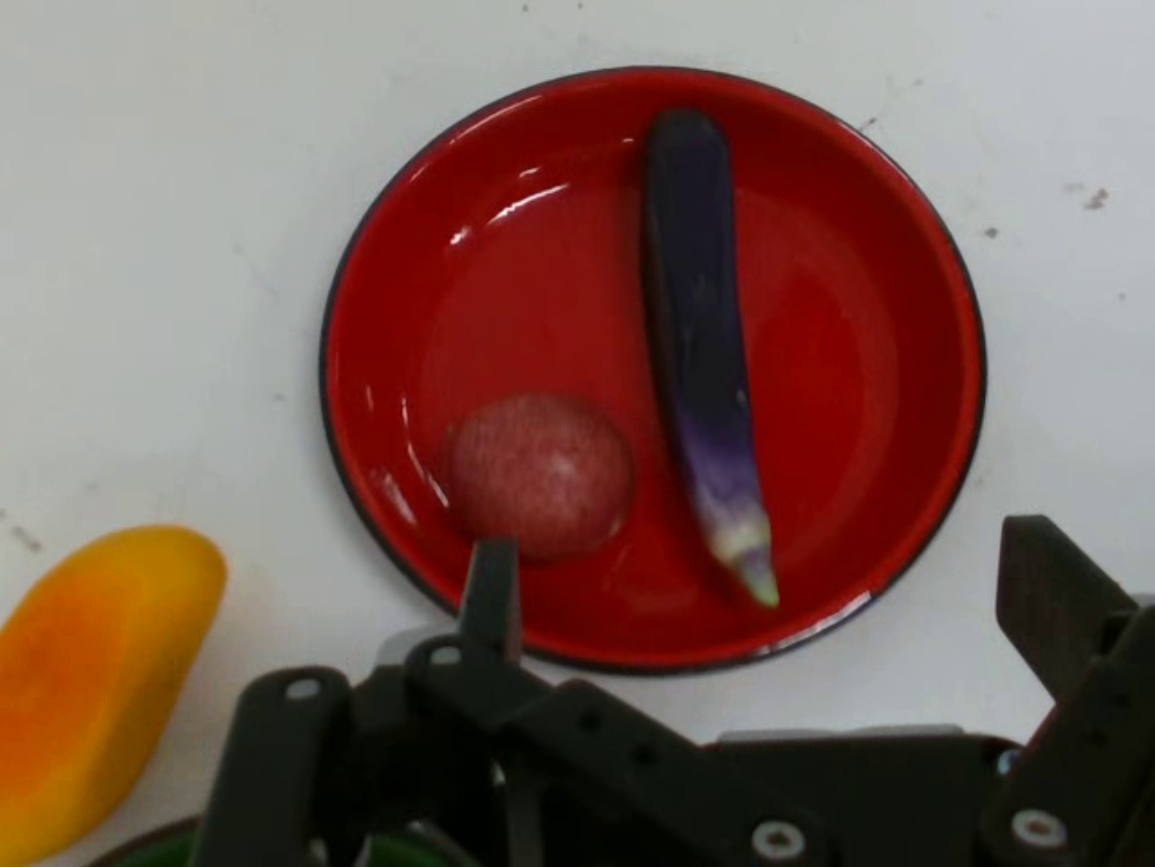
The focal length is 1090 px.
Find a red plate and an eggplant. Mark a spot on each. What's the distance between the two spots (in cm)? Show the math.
Red plate: at (488, 288), depth ≈ 44.8 cm
Eggplant: at (688, 194), depth ≈ 41.3 cm
Offset across the image ≈ 8.4 cm
Depth offset = 44.8 − 41.3 = 3.5 cm
Distance = √(offset across the image² + depth offset²) = √(8.4² + 3.5²) = 9.1 cm
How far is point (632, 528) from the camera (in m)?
0.409
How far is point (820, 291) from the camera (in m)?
0.439
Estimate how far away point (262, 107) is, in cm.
49.0
